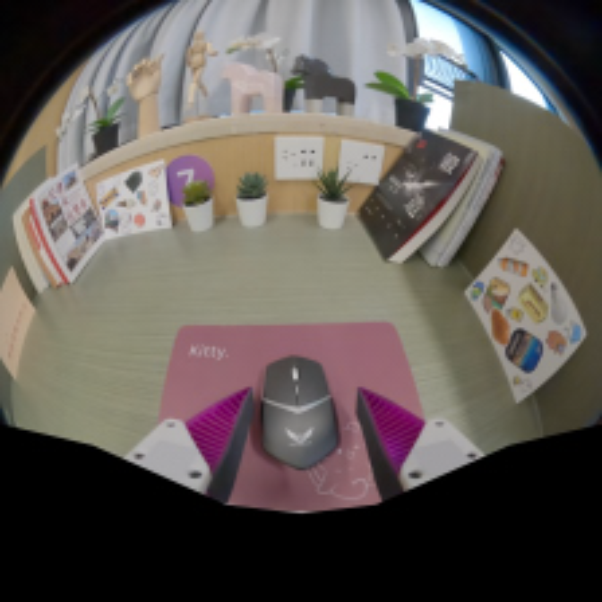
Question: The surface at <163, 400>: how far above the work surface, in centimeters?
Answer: ~0.0 centimetres

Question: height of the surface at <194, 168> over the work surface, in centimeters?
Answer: ~11.7 centimetres

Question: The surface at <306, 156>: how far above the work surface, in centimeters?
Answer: ~12.5 centimetres

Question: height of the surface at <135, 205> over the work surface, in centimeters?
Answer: ~6.6 centimetres

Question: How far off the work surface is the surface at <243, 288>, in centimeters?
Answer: ~0.0 centimetres

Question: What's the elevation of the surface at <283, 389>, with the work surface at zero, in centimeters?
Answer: ~3.0 centimetres

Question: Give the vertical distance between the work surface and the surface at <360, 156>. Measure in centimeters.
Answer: ~13.4 centimetres

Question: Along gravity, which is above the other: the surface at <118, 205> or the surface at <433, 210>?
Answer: The surface at <433, 210>

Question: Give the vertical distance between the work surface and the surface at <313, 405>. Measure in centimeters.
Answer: ~3.4 centimetres

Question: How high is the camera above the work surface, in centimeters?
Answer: ~21.5 centimetres

